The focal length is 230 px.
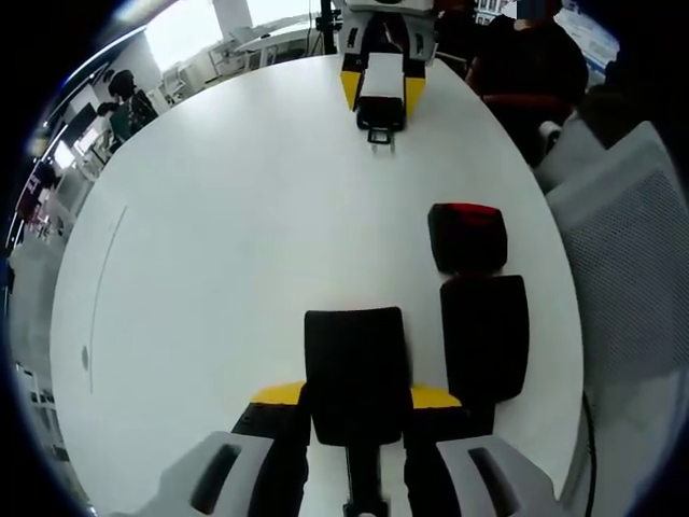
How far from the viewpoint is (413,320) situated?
137 mm

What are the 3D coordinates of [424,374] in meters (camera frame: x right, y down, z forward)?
(0.042, 0.061, 0.125)

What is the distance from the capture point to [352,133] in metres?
0.203

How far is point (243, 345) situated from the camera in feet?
0.445

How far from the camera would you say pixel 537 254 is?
0.148 m

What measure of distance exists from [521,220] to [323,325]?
187 mm

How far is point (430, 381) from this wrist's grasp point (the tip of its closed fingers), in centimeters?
4.4

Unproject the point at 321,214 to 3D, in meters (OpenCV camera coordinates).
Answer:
(-0.025, -0.045, 0.167)

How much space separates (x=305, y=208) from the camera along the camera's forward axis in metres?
0.170

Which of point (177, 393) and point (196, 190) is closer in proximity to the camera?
point (177, 393)

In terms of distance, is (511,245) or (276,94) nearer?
(511,245)

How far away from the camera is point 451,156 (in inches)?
7.36

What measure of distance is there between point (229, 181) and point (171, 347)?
0.538 feet

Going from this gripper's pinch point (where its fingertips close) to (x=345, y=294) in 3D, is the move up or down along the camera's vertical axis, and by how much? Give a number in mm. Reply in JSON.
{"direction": "up", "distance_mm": 46}

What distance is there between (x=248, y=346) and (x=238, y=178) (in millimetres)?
159

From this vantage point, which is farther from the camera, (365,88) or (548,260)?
(365,88)

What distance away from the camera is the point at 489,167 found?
0.182 m

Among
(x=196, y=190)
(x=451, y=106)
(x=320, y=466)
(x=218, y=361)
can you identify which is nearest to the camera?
(x=320, y=466)

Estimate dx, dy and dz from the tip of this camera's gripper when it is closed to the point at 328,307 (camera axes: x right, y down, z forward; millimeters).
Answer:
(-20, -38, 27)

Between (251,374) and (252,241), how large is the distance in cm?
9.8

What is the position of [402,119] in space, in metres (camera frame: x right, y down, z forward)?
(0.048, -0.159, 0.190)

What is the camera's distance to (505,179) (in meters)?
0.176

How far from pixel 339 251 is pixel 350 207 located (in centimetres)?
3.8

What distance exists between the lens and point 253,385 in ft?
0.414

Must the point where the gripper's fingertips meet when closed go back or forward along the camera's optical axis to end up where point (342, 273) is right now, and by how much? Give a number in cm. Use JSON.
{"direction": "forward", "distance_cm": 3.4}

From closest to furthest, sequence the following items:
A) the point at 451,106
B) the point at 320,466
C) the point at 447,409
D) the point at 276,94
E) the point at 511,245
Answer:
the point at 447,409 < the point at 320,466 < the point at 511,245 < the point at 451,106 < the point at 276,94

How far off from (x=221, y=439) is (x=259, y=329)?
9.5 cm
